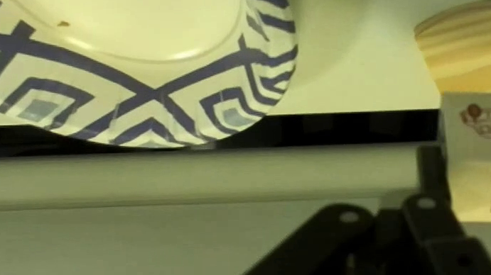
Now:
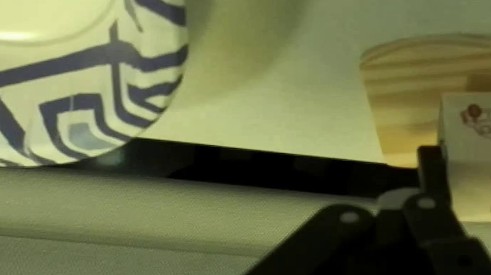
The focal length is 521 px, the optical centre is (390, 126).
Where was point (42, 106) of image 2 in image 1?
[201, 101]
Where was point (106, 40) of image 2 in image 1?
[237, 48]
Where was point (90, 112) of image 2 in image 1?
[236, 100]
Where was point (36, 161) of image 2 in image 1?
[204, 140]
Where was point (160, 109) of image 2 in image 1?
[283, 90]
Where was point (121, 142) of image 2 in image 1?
[259, 117]
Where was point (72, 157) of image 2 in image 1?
[227, 133]
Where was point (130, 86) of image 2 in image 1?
[262, 78]
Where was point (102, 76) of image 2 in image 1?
[239, 74]
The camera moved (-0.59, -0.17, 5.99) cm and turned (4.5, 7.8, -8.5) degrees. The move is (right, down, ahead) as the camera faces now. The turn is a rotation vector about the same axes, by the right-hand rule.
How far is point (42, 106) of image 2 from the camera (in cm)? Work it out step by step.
Same point in image 1: (201, 101)
Lens distortion: small
Corrected for the turn = (201, 101) rotated by (-4.5, -7.8, 8.5) degrees = (120, 107)
Parallax in x = 120 − 42 = 78 px
Pixels from centre = 120 − 390 = -270 px
Depth = (focal length × move right − pixels from centre × move ahead) / parallax = (521 × (-0.59) − (-270) × 5.99) / 78 = (-307.39 − (-1617.3)) / 78 = 1309.91 / 78 = 16.8 cm
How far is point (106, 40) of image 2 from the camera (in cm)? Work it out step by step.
Same point in image 1: (237, 48)
Lens distortion: small
Corrected for the turn = (237, 48) rotated by (-4.5, -7.8, 8.5) degrees = (170, 59)
Parallax in x = 170 − 106 = 64 px
Pixels from centre = 170 − 390 = -220 px
Depth = (focal length × move right − pixels from centre × move ahead) / parallax = (521 × (-0.59) − (-220) × 5.99) / 64 = (-307.39 − (-1317.8)) / 64 = 1010.41 / 64 = 15.8 cm
